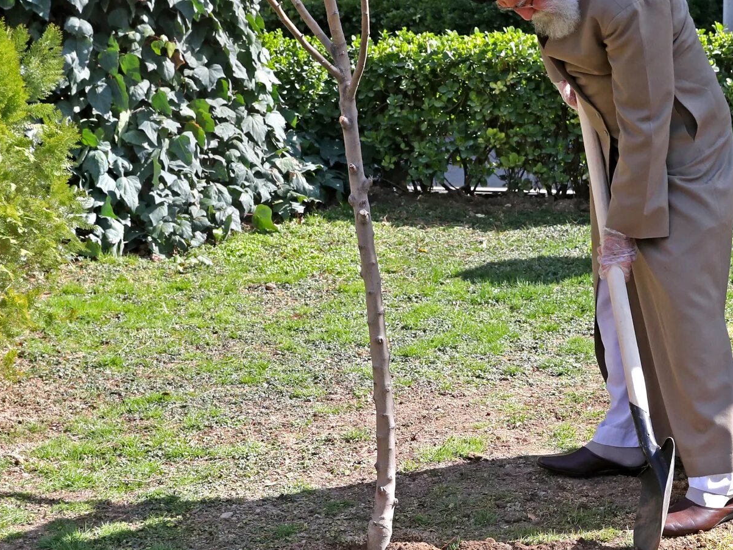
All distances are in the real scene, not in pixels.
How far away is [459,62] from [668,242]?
4.80m

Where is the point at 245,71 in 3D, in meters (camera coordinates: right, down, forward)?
(-0.69, -1.16, 7.72)

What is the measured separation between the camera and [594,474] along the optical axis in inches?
160

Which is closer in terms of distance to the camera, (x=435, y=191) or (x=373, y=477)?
(x=373, y=477)

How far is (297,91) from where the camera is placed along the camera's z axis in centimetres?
853

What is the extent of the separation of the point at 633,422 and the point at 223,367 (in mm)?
2060

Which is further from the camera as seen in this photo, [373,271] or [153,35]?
[153,35]

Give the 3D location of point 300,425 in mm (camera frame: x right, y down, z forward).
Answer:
(-227, 521, 4716)

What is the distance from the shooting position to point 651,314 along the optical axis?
365cm

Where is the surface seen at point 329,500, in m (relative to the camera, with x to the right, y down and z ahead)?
(-0.11, 0.66, 4.00)

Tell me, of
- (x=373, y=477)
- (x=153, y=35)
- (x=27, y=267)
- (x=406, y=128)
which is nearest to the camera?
(x=373, y=477)

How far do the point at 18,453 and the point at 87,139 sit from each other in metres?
1.53

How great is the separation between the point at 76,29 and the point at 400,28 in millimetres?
3728

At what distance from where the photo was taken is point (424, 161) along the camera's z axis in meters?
8.37

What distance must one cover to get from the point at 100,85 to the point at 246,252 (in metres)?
1.14

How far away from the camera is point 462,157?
8275 mm

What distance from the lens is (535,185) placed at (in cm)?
844

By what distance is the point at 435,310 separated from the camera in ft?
19.8

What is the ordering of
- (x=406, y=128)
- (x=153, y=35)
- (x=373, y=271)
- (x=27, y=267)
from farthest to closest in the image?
(x=406, y=128)
(x=153, y=35)
(x=27, y=267)
(x=373, y=271)

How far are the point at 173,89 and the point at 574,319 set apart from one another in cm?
271

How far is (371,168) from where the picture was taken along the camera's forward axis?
8749 mm

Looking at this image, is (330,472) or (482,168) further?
(482,168)

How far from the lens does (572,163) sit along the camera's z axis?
26.2 feet
